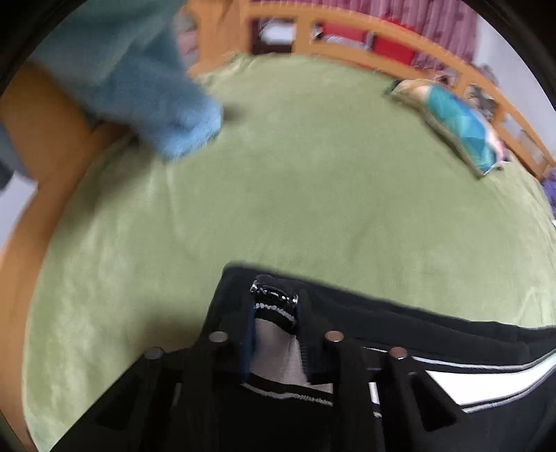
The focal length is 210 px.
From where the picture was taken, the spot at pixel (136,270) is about 14.8 cm away.
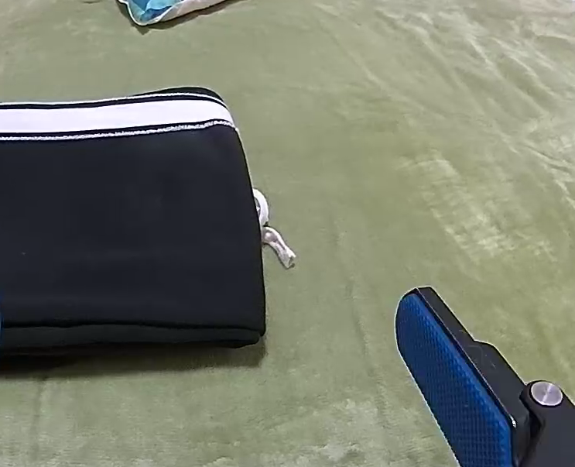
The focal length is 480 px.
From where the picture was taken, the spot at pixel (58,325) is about 27.6 cm away.
